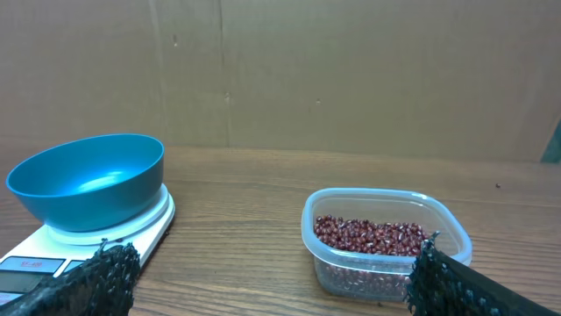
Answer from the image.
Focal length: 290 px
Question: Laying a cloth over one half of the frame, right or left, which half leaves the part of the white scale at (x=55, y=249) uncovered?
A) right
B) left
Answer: A

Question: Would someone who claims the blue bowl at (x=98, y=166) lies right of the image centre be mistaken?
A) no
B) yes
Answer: B

